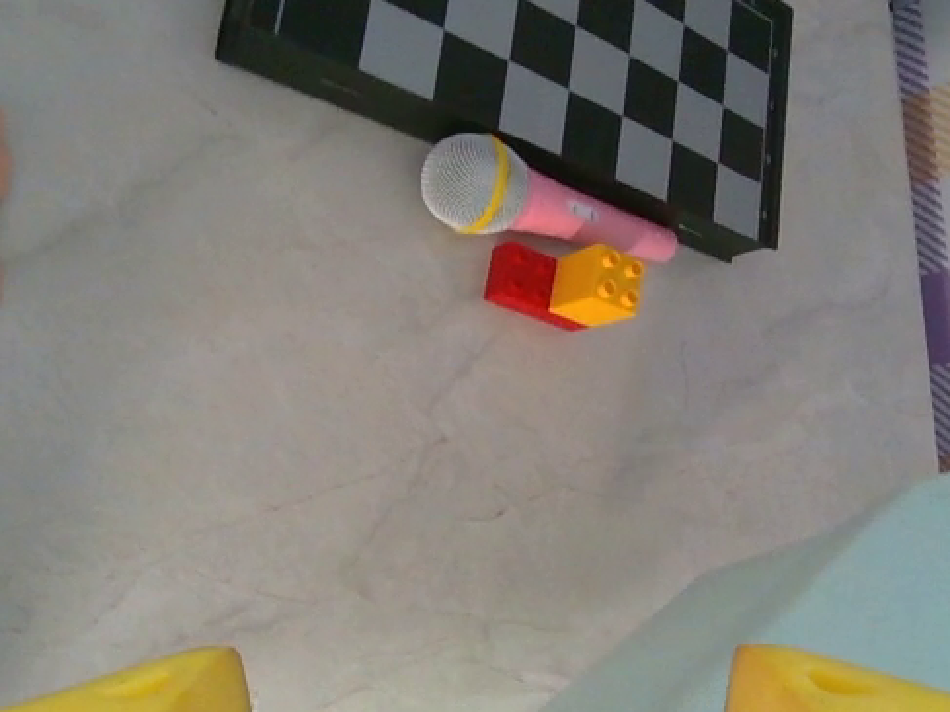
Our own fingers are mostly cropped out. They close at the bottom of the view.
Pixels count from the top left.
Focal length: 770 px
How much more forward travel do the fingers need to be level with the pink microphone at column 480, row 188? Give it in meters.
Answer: about 0.32 m
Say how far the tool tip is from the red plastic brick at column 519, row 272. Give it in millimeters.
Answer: about 348 mm
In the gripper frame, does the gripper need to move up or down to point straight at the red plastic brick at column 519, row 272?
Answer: down
